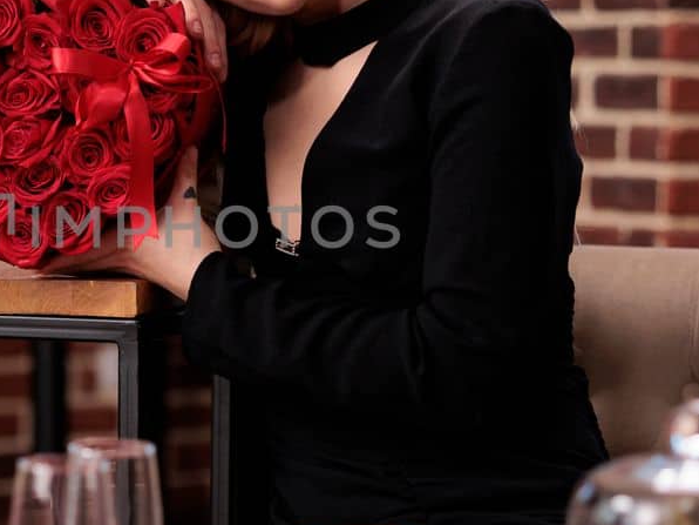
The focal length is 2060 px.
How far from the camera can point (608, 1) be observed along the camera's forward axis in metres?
3.31

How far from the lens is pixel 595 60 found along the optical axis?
333 cm

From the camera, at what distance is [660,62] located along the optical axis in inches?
127

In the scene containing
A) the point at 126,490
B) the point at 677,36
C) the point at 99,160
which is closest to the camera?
the point at 126,490

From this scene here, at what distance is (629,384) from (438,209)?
1.06 ft

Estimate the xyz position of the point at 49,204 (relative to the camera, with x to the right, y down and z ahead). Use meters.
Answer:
(-0.22, -0.04, 1.51)

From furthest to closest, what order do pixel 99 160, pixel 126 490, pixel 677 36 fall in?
pixel 677 36 > pixel 99 160 > pixel 126 490

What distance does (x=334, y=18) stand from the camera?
165cm

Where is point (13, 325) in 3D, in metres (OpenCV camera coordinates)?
(-0.25, 0.05, 1.54)

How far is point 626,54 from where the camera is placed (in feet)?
10.8

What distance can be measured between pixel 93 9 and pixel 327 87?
23cm

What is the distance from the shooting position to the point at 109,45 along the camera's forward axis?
149 cm

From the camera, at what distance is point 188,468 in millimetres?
4299

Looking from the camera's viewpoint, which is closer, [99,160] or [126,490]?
[126,490]

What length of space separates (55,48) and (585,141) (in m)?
1.95

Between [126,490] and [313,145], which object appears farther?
[313,145]

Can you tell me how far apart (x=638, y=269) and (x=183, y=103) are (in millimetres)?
426

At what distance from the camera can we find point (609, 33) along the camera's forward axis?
130 inches

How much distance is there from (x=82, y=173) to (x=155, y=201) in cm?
7

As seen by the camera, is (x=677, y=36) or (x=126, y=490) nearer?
(x=126, y=490)

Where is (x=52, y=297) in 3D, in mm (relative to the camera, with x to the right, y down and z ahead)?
(-224, 27, 1540)

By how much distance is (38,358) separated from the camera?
10.9ft

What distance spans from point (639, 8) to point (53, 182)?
1916 mm
